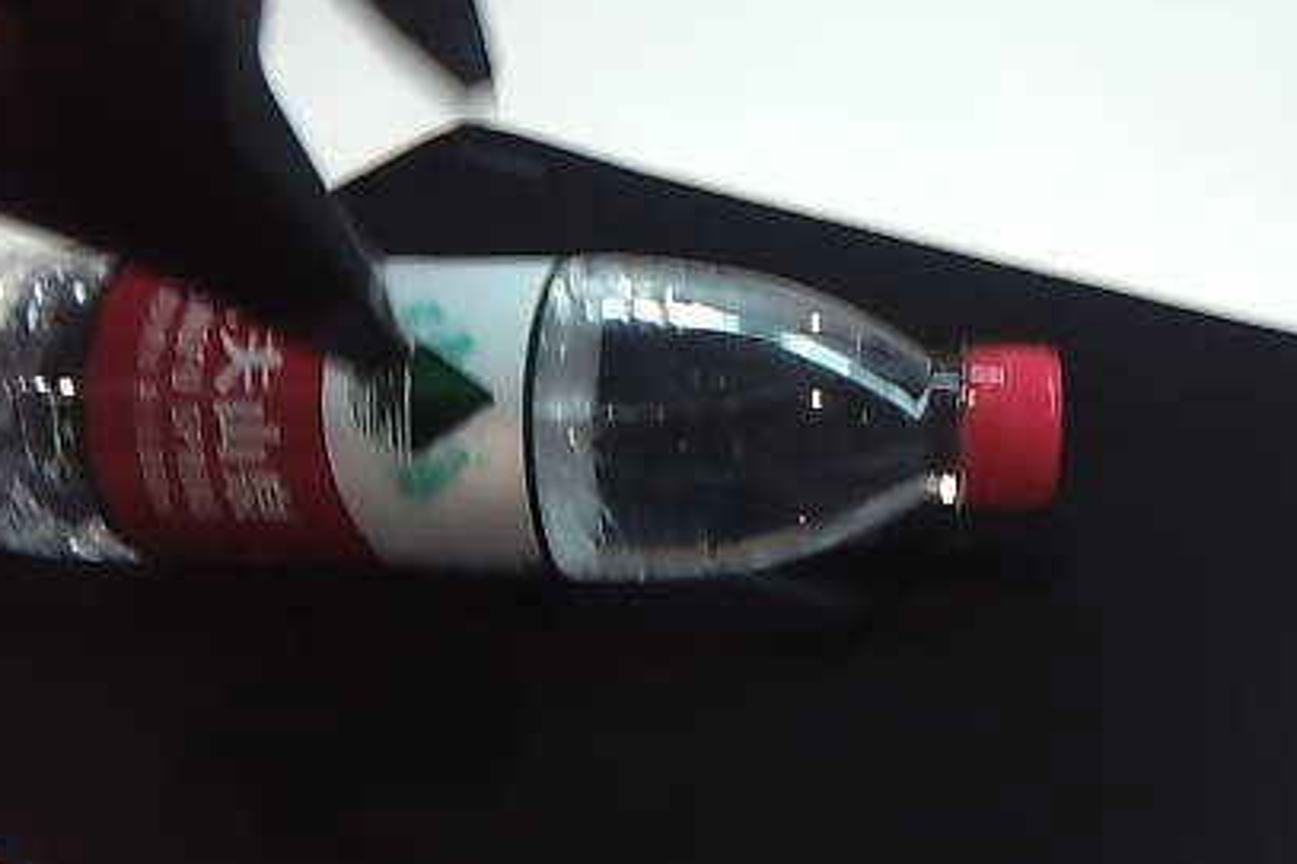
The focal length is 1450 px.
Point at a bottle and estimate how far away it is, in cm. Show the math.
Position in the image: (594, 419)
Endpoints: (488, 568), (490, 259)
Size in pixels = sqrt((490 - 488)^2 + (568 - 259)^2) = 309 px
Actual size ≈ 6.0 cm
Distance from the camera = focal length * actual size / size in pixels = 1450 * 6.0 / 309 = 28.2 cm
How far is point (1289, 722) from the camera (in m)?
0.27
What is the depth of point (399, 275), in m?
0.28
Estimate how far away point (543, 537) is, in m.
0.28
